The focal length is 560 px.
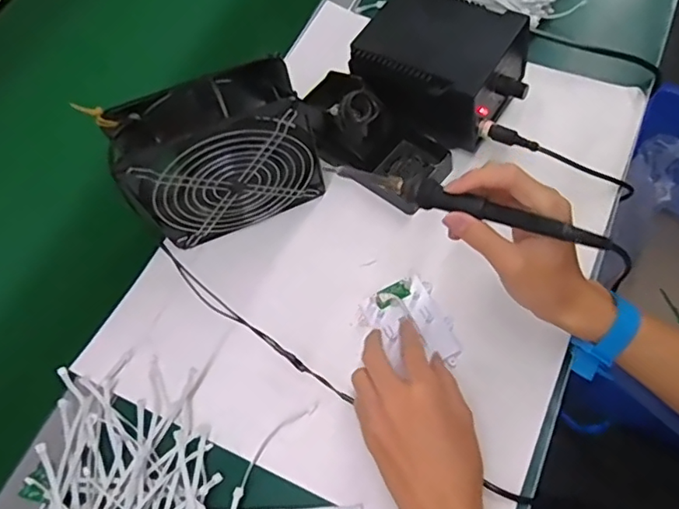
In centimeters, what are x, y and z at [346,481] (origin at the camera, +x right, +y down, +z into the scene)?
(0.7, 17.7, 43.7)

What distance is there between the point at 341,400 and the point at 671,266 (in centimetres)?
71.2

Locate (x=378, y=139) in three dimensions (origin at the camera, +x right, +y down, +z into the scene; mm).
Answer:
(38, -111, 531)

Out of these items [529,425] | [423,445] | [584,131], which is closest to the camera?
[423,445]

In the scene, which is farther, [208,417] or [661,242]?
[661,242]

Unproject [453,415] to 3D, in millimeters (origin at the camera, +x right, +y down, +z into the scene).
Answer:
(82, 115, 393)

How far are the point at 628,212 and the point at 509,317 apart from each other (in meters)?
0.385

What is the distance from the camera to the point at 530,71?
58.4 centimetres

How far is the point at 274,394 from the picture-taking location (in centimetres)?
47.4

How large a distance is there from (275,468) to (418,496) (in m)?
0.136

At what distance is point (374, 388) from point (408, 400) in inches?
1.19

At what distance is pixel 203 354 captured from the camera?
501mm

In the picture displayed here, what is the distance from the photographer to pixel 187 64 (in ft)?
3.662

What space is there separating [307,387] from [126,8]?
2.927 ft

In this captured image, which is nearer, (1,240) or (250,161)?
(250,161)

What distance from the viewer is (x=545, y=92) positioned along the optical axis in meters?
0.571

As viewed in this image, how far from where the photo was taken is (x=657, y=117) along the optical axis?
0.748m

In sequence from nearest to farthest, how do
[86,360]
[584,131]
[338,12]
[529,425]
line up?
[529,425], [86,360], [584,131], [338,12]

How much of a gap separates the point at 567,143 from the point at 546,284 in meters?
0.232

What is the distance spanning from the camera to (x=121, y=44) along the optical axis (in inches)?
42.12

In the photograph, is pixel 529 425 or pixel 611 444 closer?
pixel 529 425

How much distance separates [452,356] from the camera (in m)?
0.463

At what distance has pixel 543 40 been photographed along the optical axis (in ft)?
1.860
